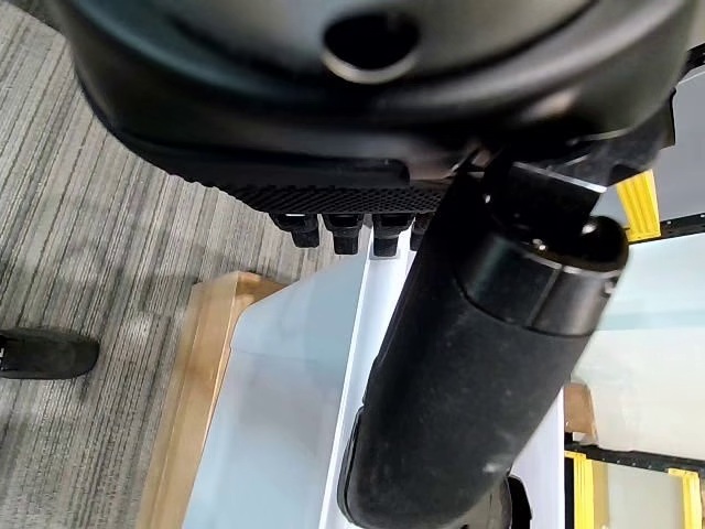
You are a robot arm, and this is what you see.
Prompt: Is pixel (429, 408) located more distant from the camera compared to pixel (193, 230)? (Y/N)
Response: N

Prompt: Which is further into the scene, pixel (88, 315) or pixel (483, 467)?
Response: pixel (88, 315)

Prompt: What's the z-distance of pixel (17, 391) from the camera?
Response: 44.1cm

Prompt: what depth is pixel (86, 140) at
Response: 52.7cm

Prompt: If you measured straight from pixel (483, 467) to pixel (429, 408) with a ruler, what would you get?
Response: 1.8cm

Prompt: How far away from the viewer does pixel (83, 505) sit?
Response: 46.8cm

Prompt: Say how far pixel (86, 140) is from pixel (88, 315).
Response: 27.7cm

